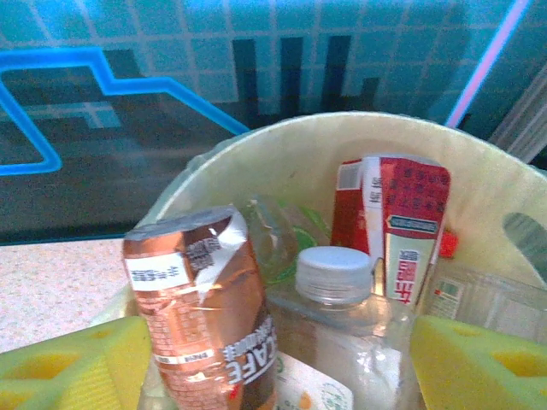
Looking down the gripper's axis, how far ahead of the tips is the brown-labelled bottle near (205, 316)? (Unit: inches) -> 1.5 in
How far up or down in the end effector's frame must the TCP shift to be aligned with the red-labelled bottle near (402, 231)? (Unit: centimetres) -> Down by 2.8 cm
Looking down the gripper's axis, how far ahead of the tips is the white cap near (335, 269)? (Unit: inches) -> 2.6 in
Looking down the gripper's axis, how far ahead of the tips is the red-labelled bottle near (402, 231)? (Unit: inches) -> 4.2 in
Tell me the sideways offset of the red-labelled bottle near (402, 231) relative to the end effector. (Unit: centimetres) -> Right by 7.4 cm
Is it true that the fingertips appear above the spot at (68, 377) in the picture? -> Yes
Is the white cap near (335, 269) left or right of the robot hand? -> Right
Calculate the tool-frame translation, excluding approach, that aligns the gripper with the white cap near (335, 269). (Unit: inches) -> Right by 1.1 in, down by 1.1 in
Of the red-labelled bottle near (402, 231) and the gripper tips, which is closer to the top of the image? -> The red-labelled bottle near (402, 231)
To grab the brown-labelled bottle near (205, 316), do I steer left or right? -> Left
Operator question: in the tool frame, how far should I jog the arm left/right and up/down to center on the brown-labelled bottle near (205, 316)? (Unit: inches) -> Left by 1.2 in, down by 1.2 in
